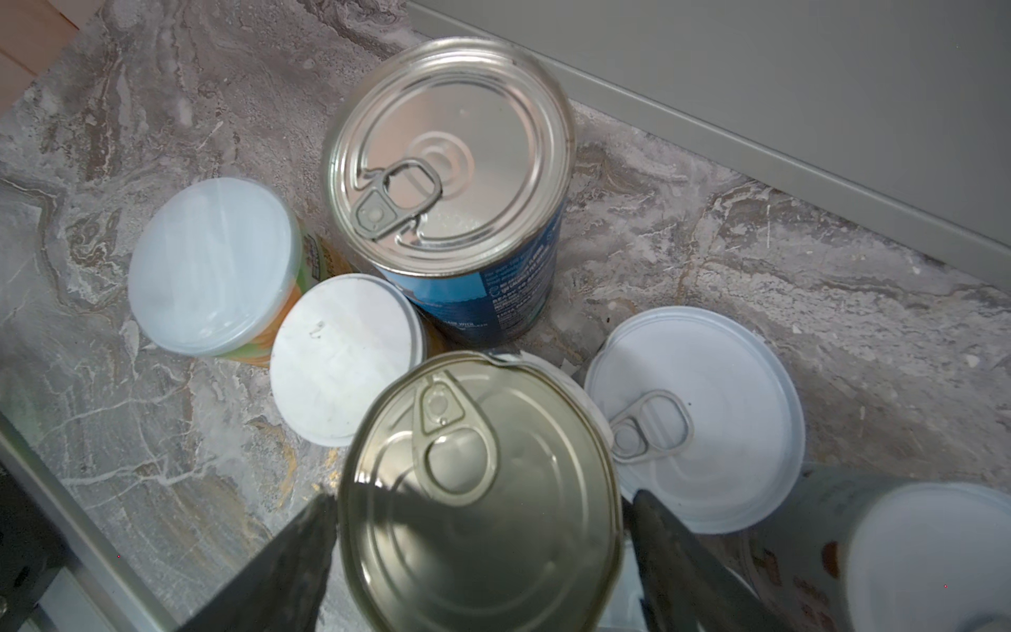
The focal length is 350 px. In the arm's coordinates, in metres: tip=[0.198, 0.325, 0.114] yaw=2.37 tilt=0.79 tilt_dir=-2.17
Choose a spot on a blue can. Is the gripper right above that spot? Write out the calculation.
Blue can: at (448, 153)
Going straight down, the gripper lands at: (508, 468)
Error right in the picture: about -0.009 m
Error up in the picture: about 0.104 m
Picture right, in the arm's axes = (cos(yaw), sin(yaw)) = (cos(2.37), sin(2.37)) = (-0.717, 0.697)
Picture up, in the arm's axes = (-sin(yaw), cos(yaw)) = (-0.697, -0.717)
Move = error right * picture right + error up * picture up = -0.009 * (-0.717, 0.697) + 0.104 * (-0.697, -0.717) = (-0.066, -0.081) m
New position = tip + move = (0.198, 0.325) + (-0.066, -0.081) = (0.132, 0.244) m
Length of the move = sqrt((-0.066)^2 + (-0.081)^2) = 0.104 m
Lined up (within 0.02 m)? 0.104 >= 0.02, so no
